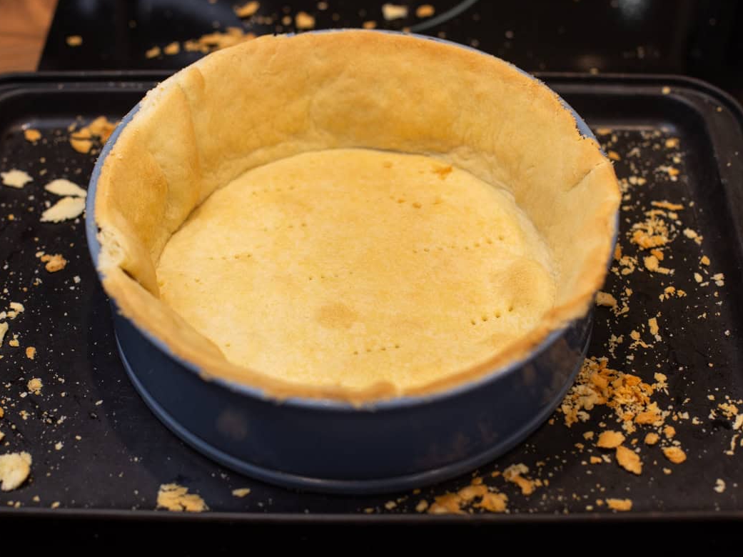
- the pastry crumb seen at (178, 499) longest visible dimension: 1.9 cm
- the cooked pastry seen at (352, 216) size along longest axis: 20.5 cm
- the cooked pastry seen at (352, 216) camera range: 60.2 cm
